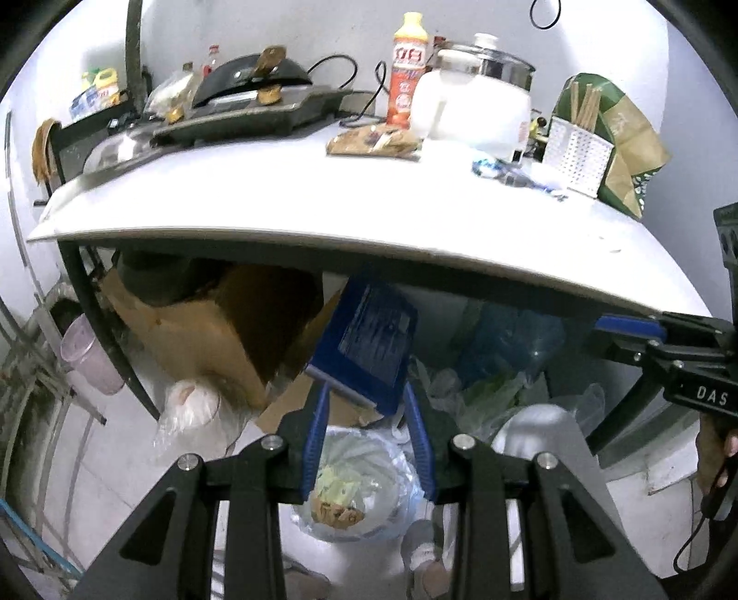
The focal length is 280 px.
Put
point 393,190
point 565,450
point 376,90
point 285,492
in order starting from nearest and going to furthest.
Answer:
1. point 285,492
2. point 393,190
3. point 565,450
4. point 376,90

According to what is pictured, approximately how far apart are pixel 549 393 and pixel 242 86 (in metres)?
1.277

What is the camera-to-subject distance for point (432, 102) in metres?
0.295

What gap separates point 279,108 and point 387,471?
2.215 ft

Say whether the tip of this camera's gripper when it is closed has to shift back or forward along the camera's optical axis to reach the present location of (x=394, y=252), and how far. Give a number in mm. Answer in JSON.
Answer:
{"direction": "forward", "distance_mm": 49}

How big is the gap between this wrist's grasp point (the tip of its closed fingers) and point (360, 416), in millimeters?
374

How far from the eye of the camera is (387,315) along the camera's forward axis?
0.582m

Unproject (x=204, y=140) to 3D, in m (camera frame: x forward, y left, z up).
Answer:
(0.418, 0.319, 0.348)

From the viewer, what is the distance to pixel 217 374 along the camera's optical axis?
0.704m

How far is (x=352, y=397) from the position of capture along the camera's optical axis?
458 millimetres

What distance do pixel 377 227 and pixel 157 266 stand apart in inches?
16.25

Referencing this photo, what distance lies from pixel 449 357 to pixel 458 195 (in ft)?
2.116

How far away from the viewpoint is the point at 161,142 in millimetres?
391

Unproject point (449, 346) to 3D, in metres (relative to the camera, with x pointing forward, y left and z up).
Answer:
(0.801, -0.250, -0.091)

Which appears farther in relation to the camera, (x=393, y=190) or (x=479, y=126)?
(x=479, y=126)

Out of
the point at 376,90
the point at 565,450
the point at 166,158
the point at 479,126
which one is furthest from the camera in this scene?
the point at 376,90

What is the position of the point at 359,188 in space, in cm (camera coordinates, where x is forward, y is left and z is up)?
(23.5, 0.4, 11.3)

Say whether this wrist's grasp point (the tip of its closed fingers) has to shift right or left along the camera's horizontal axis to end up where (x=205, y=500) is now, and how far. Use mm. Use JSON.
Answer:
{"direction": "left", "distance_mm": 43}

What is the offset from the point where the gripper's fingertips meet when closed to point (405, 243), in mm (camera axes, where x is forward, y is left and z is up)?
(45, -26, 81)

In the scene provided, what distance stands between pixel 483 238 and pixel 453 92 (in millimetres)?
283

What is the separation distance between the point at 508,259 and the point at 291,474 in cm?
17.8

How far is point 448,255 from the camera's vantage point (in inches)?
6.85

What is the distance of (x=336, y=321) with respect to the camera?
0.490 m

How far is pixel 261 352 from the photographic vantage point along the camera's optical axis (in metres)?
0.657

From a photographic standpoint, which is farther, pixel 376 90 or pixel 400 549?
pixel 376 90

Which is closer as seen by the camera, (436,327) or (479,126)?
(479,126)

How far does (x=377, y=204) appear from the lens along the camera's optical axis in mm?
212
